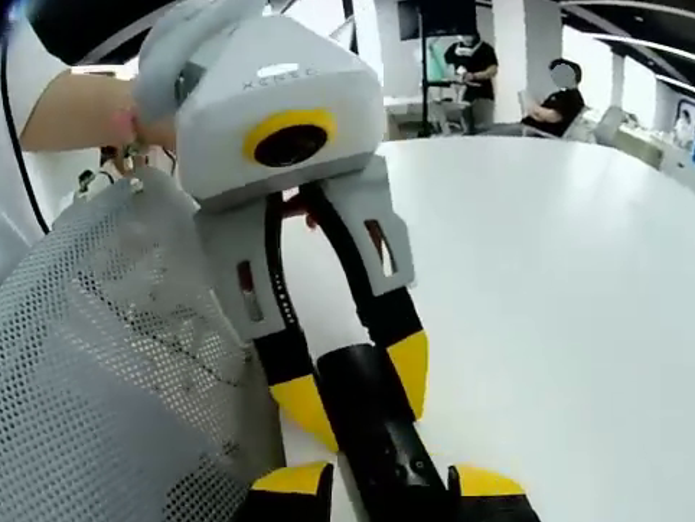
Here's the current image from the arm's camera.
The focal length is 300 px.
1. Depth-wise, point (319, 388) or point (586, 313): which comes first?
point (319, 388)
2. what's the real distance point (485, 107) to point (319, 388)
104.1 in
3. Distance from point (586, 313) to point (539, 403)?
3.9 in
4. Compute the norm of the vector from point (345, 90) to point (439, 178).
16.1 in
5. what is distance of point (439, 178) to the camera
18.0 in
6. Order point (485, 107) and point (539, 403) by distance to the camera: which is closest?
point (539, 403)
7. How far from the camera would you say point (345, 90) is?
3.3 in
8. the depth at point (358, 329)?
8.3 in
